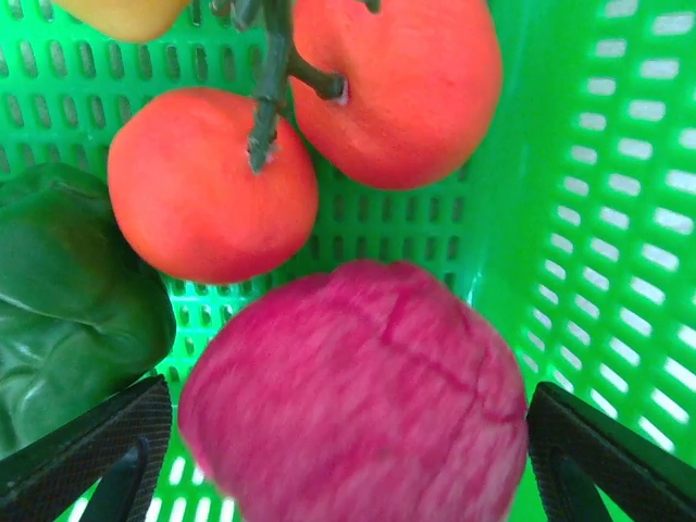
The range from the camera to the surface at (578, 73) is 9.5 cm.
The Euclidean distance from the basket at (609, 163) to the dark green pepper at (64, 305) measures 11.1 cm.
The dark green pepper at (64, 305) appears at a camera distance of 7.6 cm.
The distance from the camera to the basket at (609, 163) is 9.0 cm.
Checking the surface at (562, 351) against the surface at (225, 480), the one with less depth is the surface at (225, 480).
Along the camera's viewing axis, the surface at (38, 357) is 7.7 cm out.
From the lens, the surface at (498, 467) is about 7.6 cm away.
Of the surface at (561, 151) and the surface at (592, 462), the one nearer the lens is the surface at (592, 462).
